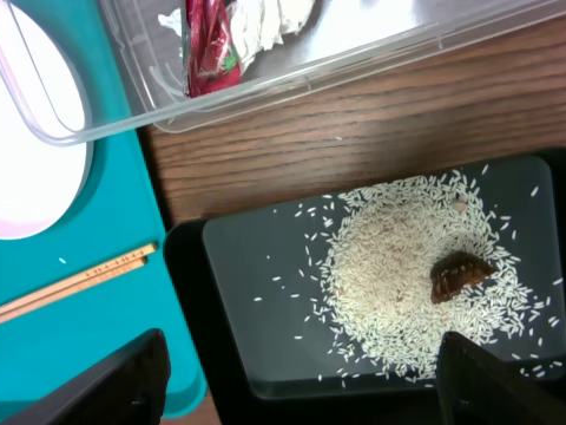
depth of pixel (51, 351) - 380 mm.
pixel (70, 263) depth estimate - 346 mm.
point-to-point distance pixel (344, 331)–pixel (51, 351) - 289 mm.
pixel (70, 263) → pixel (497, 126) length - 358 mm.
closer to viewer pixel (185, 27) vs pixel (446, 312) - Pixel (185, 27).
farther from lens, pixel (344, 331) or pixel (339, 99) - Pixel (344, 331).
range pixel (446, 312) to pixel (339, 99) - 171 mm.
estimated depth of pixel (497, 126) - 239 mm.
